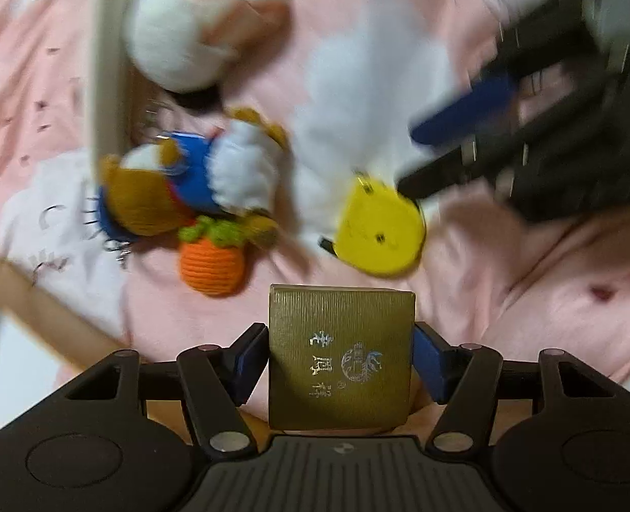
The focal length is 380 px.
- Between the spot at pixel 114,409 and the yellow tape measure at pixel 380,232, what's closest to the camera?
- the spot at pixel 114,409
- Which of the small gold box at pixel 340,356 and the spot at pixel 147,153 is the camera farther from?
- the spot at pixel 147,153
- Next: depth of the spot at pixel 34,127 minus depth of the spot at pixel 137,60.
- 83 mm
- Can you tell how far the spot at pixel 299,173 is from the camera?
- 214 mm
- How far from the camera would you say the spot at pixel 464,335 is?
- 181 mm
- Please tell me the depth of the spot at pixel 510,271 as seen from the camera.
- 176 mm
- Can you measure the small gold box at pixel 340,356 to the yellow tape measure at pixel 380,232?
- 86 mm
